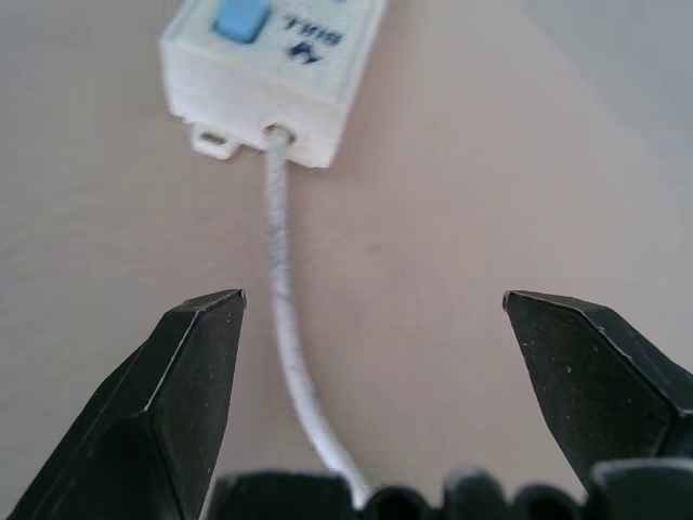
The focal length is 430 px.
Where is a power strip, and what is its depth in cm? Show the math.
Position in the image: (251, 65)
Opposite edges: (165, 83), (358, 83)
Apparent size = 358 - 165 = 193 px
Actual size ≈ 6.6 cm
Distance = focal length * actual size / apparent size = 430 * 6.6 / 193 = 14.7 cm
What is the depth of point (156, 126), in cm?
14.6
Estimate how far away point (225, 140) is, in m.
0.154
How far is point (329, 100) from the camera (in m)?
0.143
